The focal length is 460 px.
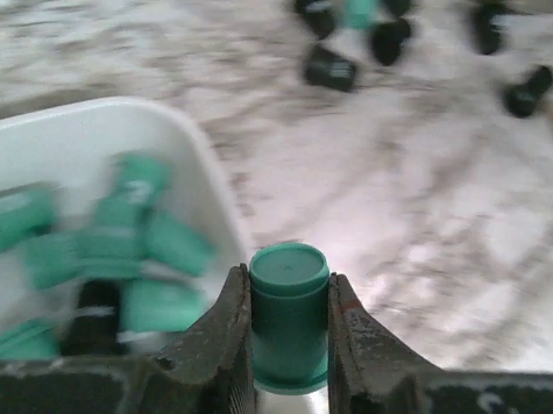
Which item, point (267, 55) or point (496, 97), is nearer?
point (267, 55)

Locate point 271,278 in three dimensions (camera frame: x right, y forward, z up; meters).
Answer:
(-0.001, 0.129, -0.020)

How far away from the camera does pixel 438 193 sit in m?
0.357

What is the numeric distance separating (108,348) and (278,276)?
0.157 metres

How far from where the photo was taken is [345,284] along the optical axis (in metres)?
0.126

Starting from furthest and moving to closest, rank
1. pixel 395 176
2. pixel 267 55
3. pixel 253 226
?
pixel 267 55, pixel 395 176, pixel 253 226

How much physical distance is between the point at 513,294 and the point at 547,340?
0.040 m

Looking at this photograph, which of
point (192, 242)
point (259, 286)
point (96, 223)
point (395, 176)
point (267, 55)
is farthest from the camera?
point (267, 55)

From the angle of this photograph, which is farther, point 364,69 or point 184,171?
point 364,69

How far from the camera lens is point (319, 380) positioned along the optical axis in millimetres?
131

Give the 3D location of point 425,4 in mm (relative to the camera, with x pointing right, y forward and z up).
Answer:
(145, 441, 197)

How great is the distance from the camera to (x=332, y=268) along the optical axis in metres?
0.316

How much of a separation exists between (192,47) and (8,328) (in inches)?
9.51

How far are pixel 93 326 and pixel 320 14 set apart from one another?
291 mm

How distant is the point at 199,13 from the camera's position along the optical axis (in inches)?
15.26

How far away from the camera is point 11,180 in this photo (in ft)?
0.911

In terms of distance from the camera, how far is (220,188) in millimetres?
255

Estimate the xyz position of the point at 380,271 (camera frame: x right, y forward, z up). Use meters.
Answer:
(0.074, 0.322, -0.046)

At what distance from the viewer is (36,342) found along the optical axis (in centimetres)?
24.1

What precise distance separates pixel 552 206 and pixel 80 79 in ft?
1.273

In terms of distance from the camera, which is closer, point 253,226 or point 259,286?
point 259,286

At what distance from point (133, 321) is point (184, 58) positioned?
0.705 ft

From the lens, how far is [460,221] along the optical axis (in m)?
0.350
